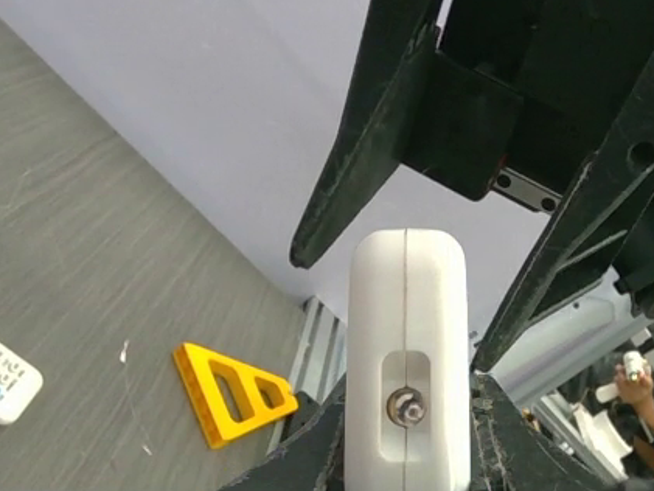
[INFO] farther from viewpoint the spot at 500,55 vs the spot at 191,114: the spot at 191,114
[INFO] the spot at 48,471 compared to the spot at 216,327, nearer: the spot at 48,471
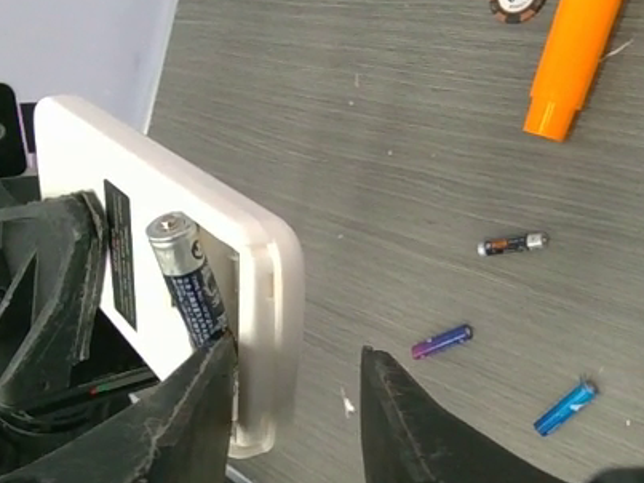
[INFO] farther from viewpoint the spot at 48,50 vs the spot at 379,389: the spot at 48,50
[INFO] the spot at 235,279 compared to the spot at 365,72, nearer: the spot at 235,279
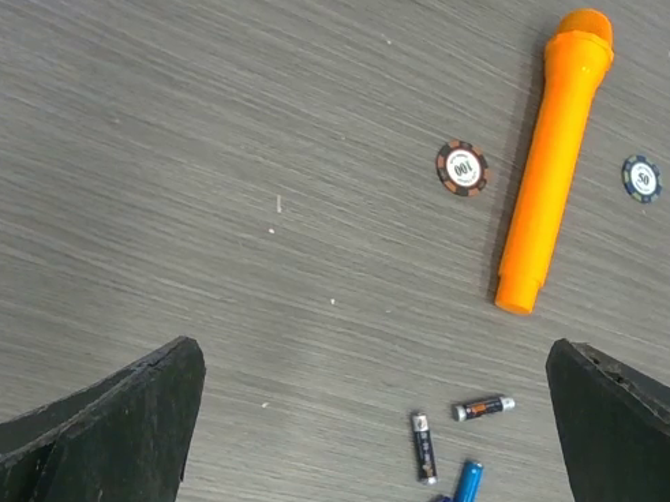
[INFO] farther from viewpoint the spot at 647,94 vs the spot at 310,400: the spot at 647,94
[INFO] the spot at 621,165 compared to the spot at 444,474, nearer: the spot at 444,474
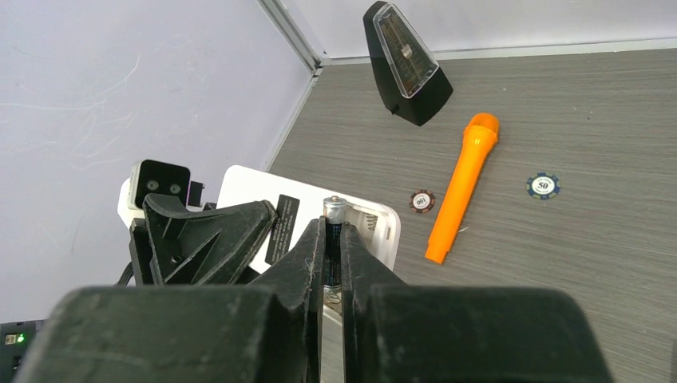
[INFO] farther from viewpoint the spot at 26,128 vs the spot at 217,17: the spot at 217,17
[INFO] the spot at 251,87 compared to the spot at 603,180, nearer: the spot at 603,180
